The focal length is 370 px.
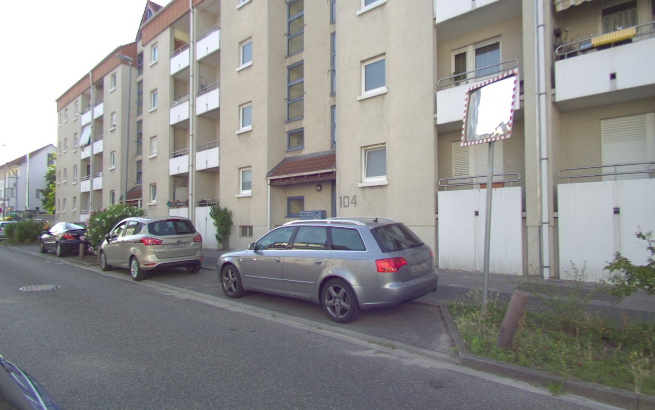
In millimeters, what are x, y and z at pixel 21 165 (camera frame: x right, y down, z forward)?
(-48155, -6073, 57190)

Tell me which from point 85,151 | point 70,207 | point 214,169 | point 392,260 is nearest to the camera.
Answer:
point 392,260

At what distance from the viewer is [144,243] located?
28.7ft

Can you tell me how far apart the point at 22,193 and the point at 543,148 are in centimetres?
6983

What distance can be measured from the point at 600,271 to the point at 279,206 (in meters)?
10.9

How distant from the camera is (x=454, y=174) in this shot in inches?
438

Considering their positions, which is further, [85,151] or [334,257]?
[85,151]

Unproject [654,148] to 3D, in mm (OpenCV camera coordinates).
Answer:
(7254, -1218, 8192)

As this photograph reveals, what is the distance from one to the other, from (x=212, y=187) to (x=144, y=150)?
6692 millimetres

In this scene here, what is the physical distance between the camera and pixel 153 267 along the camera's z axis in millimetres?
8722

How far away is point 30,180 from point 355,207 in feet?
213

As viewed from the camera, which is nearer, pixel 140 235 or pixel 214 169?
pixel 140 235

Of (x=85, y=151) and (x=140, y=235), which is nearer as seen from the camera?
(x=140, y=235)

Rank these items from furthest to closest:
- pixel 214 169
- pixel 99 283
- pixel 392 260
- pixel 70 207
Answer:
pixel 70 207
pixel 214 169
pixel 99 283
pixel 392 260

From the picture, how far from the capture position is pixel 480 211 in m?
9.29

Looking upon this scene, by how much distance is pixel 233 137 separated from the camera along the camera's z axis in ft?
53.9

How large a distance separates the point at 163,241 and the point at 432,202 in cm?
708

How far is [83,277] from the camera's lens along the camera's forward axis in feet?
33.8

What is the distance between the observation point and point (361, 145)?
1179 cm

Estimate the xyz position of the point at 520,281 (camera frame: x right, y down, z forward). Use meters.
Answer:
(4.36, 1.67, 8.26)

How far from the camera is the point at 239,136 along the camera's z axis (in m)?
16.1

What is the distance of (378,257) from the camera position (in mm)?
4902

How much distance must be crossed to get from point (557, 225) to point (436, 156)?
3394mm
